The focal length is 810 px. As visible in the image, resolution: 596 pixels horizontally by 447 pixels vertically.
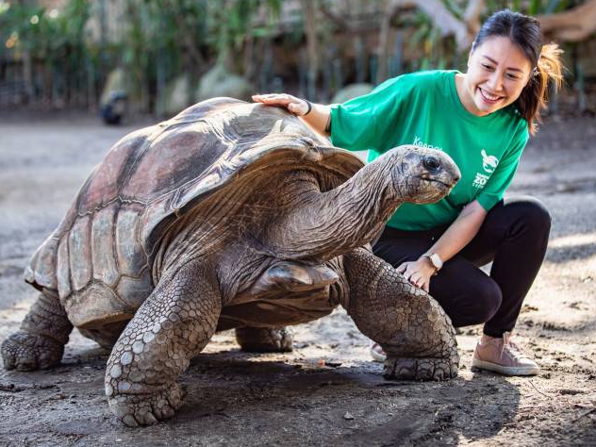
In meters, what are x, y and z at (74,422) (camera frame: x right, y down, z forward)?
(-0.69, 0.62, 2.54)

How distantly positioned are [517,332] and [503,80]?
126cm

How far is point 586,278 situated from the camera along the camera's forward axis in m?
4.05

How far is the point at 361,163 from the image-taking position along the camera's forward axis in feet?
9.14

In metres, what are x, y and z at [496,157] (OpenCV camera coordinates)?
(0.73, -0.24, 2.99)

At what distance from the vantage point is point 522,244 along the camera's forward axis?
117 inches

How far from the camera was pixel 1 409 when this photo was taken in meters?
2.75

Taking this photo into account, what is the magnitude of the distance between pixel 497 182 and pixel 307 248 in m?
0.90

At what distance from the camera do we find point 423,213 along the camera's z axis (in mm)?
3070

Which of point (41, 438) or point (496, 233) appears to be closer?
point (41, 438)

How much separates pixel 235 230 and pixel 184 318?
14.2 inches

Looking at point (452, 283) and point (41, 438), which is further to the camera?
point (452, 283)

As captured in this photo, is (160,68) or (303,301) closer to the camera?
(303,301)

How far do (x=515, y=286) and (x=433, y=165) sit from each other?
3.08 ft

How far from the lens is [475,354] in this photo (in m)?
3.06

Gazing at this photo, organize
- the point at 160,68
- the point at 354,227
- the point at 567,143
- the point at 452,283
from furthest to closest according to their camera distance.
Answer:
the point at 160,68 → the point at 567,143 → the point at 452,283 → the point at 354,227

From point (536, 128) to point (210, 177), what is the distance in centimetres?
146

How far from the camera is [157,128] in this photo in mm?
3051

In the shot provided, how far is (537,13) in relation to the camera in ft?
37.1

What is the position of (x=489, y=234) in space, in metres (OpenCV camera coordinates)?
(0.72, 0.04, 3.05)

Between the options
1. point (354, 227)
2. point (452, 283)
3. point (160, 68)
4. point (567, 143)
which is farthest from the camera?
point (160, 68)

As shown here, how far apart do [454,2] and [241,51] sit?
19.4 ft

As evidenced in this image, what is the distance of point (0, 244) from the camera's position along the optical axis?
581cm
